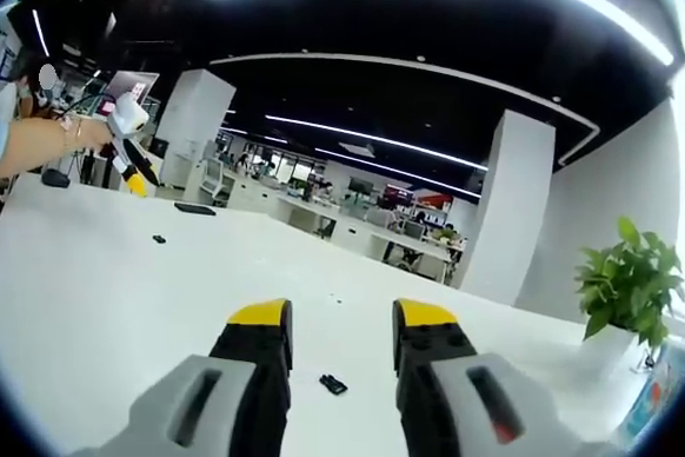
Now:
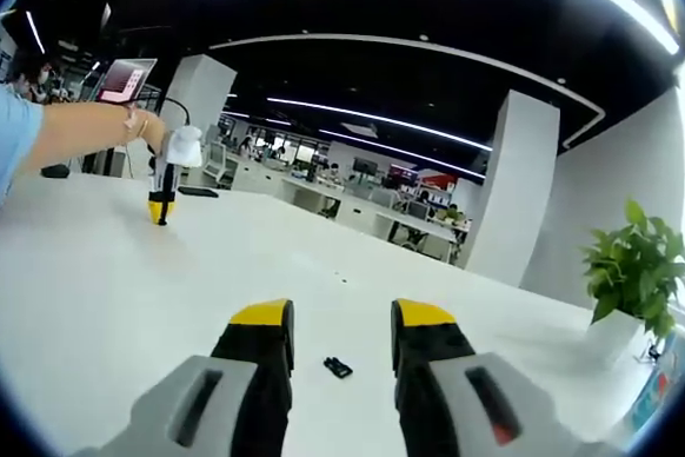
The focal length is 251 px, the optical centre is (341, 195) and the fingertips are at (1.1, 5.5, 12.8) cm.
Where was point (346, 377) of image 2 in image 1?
[341, 394]
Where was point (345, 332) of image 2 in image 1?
[341, 349]
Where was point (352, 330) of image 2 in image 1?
[349, 346]
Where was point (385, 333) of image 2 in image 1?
[386, 335]
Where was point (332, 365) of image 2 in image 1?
[328, 382]
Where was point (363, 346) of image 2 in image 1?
[360, 362]
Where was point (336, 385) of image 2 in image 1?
[332, 401]
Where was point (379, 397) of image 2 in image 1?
[375, 411]
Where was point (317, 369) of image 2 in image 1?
[313, 385]
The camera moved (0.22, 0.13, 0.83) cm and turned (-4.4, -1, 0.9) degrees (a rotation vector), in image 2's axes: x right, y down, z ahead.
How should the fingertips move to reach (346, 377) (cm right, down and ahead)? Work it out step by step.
Match in image 1: (341, 394)
Lens distortion: too large to triangulate
Estimated depth ≈ 22.1 cm
Right of the camera ≈ 0.5 cm
Down from the camera ≈ 19.9 cm
From the fingertips = (right, down, depth) - fingertips = (0.5, 19.9, 22.1) - (1.1, 5.5, 12.8) = (-0.6, 14.4, 9.3) cm
Would the fingertips close on that exact spot? no
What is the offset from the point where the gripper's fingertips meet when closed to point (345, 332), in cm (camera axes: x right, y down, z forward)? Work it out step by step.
Match in image 1: (341, 349)
Lens distortion: too large to triangulate
Estimated depth ≈ 31.5 cm
Right of the camera ≈ 0.5 cm
Down from the camera ≈ 19.3 cm
From the fingertips = (right, down, depth) - fingertips = (0.5, 19.3, 31.5) - (1.1, 5.5, 12.8) = (-0.6, 13.8, 18.7) cm
Would the fingertips close on that exact spot? no
